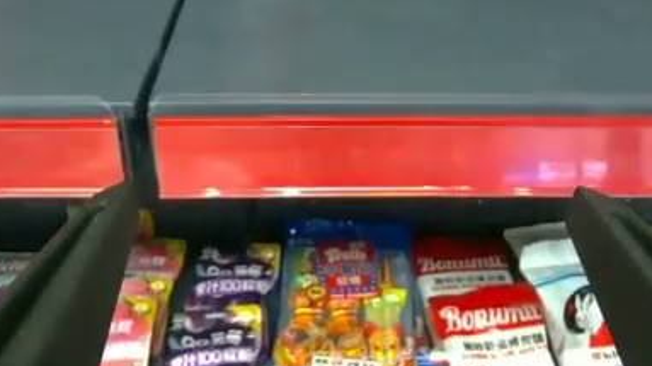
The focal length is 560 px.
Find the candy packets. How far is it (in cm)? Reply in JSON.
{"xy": [349, 322], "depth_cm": 62.2}
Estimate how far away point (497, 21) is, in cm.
33.1
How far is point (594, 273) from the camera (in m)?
0.11
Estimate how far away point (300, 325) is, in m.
0.62
